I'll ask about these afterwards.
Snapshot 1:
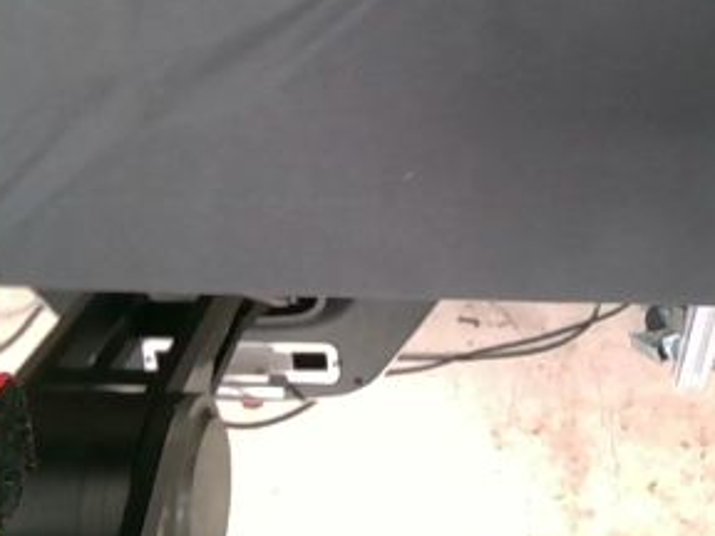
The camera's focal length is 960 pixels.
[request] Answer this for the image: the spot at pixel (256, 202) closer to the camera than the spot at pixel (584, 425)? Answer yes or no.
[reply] yes
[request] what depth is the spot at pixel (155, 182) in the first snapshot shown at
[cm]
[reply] 22.8 centimetres
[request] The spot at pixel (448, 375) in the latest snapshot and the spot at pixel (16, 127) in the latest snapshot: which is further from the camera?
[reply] the spot at pixel (448, 375) in the latest snapshot
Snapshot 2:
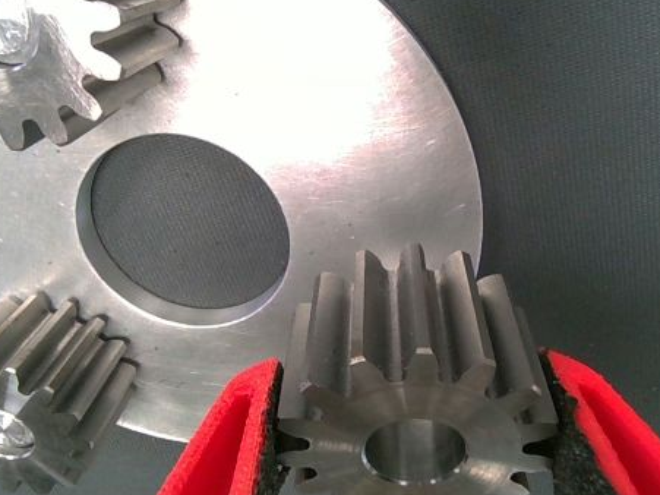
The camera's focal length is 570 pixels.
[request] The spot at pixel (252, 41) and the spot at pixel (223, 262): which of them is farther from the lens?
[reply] the spot at pixel (223, 262)
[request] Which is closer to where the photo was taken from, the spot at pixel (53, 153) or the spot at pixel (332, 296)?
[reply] the spot at pixel (332, 296)
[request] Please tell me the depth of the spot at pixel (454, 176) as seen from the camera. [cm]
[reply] 11.7 centimetres
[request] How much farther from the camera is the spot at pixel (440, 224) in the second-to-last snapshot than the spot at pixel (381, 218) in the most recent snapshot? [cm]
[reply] 10.6 centimetres
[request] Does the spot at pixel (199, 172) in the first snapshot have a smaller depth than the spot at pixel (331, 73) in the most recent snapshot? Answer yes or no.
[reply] no
